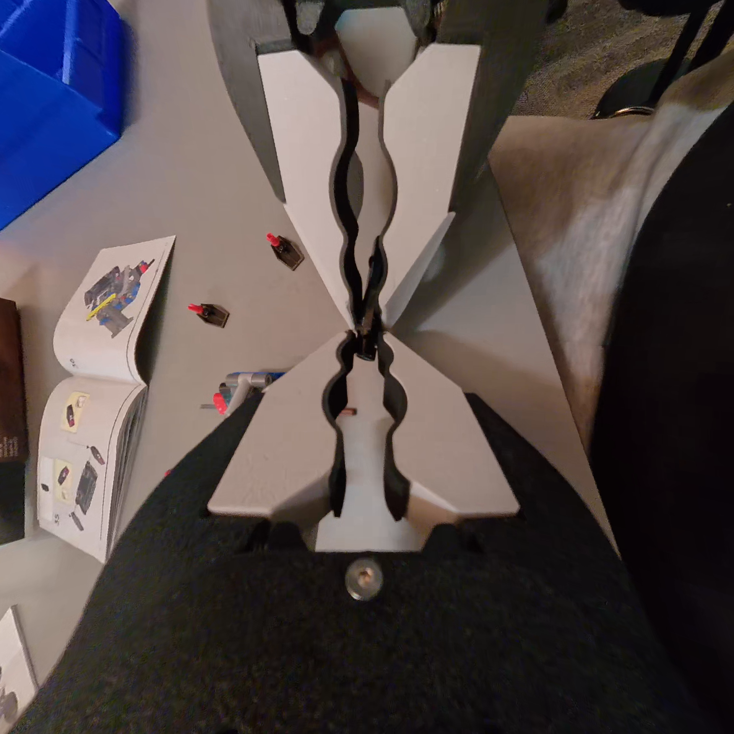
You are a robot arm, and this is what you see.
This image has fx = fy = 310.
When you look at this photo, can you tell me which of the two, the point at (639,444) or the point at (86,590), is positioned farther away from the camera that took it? point at (86,590)
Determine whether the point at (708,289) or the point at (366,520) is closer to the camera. point at (708,289)
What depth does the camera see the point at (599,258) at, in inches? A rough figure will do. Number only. 7
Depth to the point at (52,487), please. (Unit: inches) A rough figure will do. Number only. 10
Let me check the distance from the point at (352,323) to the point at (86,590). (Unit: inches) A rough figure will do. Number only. 12
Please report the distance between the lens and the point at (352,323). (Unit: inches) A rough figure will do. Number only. 6
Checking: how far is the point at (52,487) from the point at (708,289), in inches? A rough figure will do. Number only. 17
